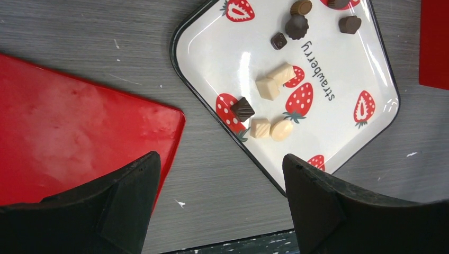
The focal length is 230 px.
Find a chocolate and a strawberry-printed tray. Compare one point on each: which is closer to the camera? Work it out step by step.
Chocolate: at (242, 109), depth ≈ 31.3 cm
Strawberry-printed tray: at (339, 99), depth ≈ 37.4 cm
Compare the depths: 31.3 < 37.4
Closer to the camera: chocolate
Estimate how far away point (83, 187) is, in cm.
8.7
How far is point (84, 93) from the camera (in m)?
0.264
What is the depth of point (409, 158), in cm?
49.7
